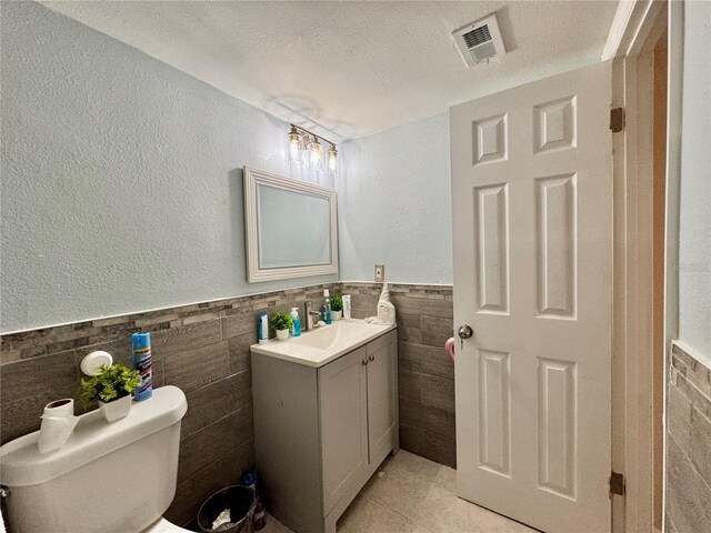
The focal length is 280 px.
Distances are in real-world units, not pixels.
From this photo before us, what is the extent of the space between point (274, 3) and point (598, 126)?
1288 mm

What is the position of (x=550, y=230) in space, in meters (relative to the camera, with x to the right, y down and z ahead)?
(0.84, -0.16, 1.21)

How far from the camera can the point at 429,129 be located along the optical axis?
1.75 meters

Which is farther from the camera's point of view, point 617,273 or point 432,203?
point 432,203

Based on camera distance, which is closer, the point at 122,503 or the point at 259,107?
the point at 122,503

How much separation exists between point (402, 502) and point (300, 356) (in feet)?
3.25

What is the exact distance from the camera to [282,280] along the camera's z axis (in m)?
1.71

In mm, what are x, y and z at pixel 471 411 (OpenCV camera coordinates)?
(591, 738, 1436)

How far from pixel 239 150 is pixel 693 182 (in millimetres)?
1654

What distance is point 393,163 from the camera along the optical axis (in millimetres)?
1884

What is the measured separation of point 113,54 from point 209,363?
1.31 metres

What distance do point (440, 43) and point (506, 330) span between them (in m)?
1.28

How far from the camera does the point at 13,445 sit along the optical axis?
0.81 m

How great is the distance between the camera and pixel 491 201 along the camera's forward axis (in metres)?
1.34

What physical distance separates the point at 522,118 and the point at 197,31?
137 centimetres

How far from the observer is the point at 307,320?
1809mm

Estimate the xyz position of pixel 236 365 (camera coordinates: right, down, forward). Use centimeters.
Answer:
(-61, 51, 143)

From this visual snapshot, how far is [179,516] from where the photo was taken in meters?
1.21

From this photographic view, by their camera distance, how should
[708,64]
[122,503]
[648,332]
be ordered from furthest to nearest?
[648,332]
[122,503]
[708,64]

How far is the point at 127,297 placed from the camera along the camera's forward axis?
1.10 m

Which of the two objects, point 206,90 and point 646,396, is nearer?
point 646,396

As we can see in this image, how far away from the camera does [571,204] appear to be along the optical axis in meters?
1.18

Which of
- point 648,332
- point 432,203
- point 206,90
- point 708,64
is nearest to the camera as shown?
point 708,64
